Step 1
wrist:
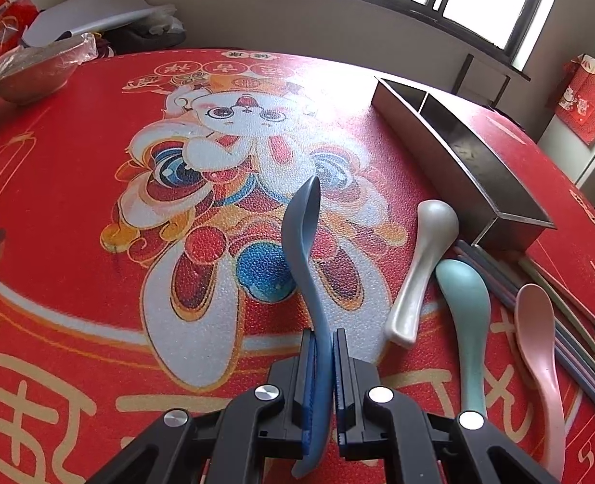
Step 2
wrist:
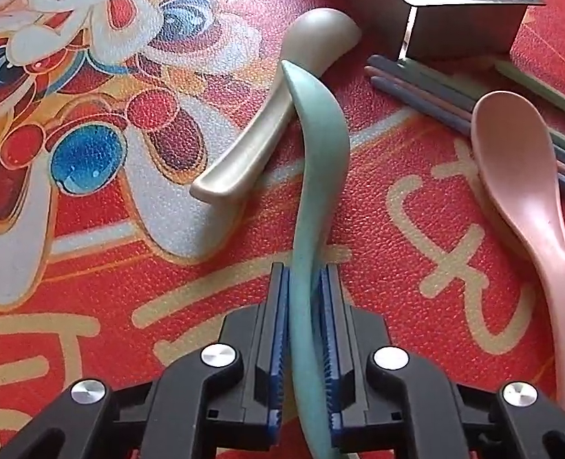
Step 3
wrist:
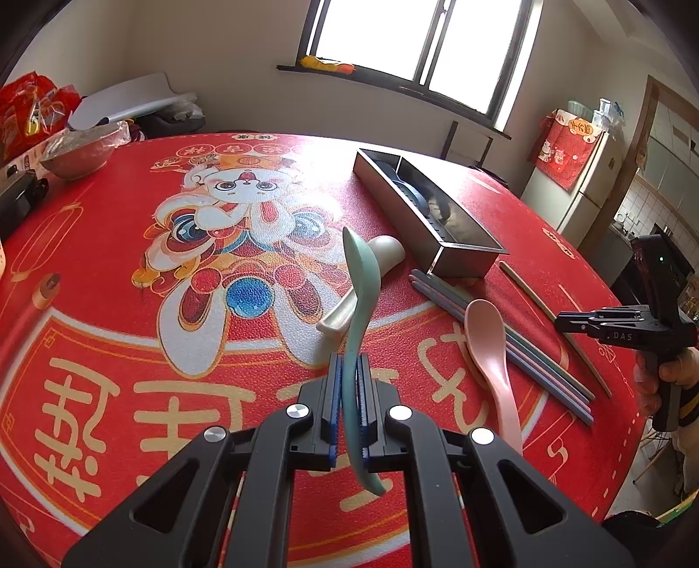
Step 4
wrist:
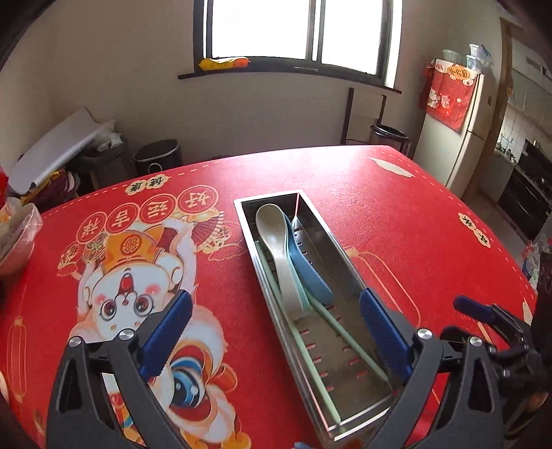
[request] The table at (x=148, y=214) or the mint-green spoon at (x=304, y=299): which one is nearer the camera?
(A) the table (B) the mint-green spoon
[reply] (B)
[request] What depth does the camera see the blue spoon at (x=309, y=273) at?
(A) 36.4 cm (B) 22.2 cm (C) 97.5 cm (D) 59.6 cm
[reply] (B)
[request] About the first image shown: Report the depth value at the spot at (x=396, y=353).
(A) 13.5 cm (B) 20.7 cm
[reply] (A)
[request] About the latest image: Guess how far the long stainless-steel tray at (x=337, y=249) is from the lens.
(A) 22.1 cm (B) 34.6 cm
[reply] (A)
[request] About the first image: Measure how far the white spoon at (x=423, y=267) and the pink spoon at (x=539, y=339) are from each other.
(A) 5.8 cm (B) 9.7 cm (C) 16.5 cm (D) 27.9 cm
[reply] (B)
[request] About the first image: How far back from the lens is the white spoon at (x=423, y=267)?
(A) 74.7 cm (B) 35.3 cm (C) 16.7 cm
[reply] (C)
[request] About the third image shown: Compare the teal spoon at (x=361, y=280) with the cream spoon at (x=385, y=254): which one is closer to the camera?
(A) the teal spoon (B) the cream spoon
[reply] (A)
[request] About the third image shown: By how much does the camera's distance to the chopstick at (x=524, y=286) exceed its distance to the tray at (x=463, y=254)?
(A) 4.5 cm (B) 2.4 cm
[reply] (A)
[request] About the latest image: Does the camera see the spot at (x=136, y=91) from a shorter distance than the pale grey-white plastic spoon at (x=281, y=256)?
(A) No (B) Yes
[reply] (A)
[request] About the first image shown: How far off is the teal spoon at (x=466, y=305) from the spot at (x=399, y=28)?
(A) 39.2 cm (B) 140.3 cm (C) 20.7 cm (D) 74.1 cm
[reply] (B)
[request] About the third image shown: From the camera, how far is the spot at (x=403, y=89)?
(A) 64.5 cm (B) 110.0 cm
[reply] (B)
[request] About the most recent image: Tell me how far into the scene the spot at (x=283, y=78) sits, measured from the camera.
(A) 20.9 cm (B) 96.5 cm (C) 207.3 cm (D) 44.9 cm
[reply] (B)
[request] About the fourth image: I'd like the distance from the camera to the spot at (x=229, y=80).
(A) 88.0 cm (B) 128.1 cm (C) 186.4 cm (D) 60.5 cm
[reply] (A)
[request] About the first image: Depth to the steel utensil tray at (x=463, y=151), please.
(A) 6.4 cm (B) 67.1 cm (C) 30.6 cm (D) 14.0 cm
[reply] (C)
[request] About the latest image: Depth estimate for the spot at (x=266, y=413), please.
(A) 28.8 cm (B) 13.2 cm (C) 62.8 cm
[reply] (B)
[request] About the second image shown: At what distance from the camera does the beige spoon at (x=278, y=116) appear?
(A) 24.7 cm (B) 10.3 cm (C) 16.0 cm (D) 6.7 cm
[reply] (C)
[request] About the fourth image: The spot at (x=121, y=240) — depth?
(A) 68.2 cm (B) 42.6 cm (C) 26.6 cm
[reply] (C)
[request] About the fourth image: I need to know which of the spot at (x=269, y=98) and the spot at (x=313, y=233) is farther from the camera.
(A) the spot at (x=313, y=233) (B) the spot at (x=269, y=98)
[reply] (B)
